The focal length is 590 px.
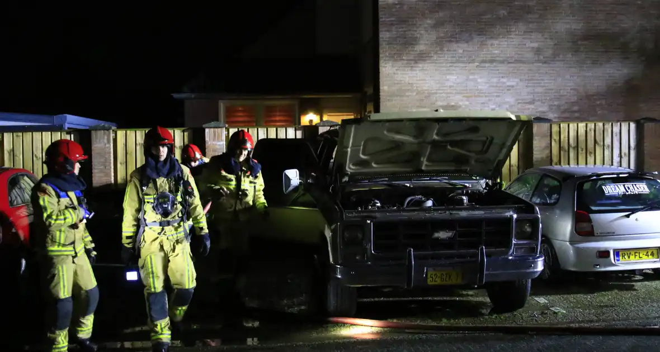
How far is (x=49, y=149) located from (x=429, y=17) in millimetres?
9659

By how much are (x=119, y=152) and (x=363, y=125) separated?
6.85 metres

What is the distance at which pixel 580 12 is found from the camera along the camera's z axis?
1313 centimetres

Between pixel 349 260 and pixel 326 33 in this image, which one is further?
pixel 326 33

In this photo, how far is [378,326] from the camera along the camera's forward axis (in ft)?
18.0

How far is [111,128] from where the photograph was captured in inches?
435

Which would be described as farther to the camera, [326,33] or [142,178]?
[326,33]

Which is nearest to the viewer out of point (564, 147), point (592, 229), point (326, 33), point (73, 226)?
point (73, 226)

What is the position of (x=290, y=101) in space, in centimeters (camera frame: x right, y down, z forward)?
(-116, -216, 1727)

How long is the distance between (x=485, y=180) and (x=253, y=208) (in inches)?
106

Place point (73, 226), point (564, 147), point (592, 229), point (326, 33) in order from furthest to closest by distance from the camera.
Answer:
point (326, 33), point (564, 147), point (592, 229), point (73, 226)

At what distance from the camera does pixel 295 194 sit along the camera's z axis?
24.1ft

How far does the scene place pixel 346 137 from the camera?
5957mm

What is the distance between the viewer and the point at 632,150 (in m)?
11.7

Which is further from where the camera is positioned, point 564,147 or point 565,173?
point 564,147

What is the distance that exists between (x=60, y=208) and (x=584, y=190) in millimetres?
5364

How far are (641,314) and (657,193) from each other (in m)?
1.61

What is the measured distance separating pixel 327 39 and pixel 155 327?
572 inches

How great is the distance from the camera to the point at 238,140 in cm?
673

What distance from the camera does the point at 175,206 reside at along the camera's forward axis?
4.92 m

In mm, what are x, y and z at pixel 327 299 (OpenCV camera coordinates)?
(-24, 1187, 5711)

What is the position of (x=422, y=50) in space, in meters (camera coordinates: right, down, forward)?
(2.01, -2.72, 12.88)

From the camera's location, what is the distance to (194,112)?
17.1 meters
